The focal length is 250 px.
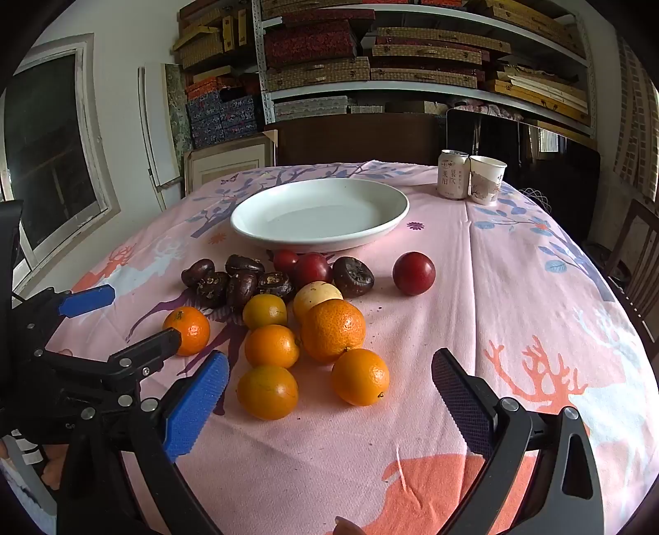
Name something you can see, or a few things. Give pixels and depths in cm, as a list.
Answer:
- paper cup [487,179]: 36.5 cm
- drink can [454,174]: 39.9 cm
- empty white plate [319,214]: 38.6 cm

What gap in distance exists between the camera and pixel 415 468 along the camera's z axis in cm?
11.1

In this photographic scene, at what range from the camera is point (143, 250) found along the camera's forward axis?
0.362 metres

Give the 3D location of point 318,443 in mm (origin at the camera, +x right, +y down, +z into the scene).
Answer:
(-8, 99, 132)

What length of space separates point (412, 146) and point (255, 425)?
4.161 feet

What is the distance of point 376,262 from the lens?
28.5 cm

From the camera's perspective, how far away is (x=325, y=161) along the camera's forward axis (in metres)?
1.210

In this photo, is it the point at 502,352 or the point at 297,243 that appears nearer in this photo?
the point at 502,352

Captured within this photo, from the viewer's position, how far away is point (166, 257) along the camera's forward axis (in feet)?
1.122

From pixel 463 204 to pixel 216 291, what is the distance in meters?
0.420

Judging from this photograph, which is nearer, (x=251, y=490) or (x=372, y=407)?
(x=251, y=490)

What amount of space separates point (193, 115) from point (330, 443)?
1.858m

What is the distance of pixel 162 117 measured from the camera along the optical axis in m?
1.050

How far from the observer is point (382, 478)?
11.0cm

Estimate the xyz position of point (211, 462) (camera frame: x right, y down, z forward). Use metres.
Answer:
(-0.076, 0.117, 0.118)

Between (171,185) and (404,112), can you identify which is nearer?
(404,112)

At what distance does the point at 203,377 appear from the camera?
0.085 metres

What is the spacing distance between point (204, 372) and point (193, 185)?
5.290 ft
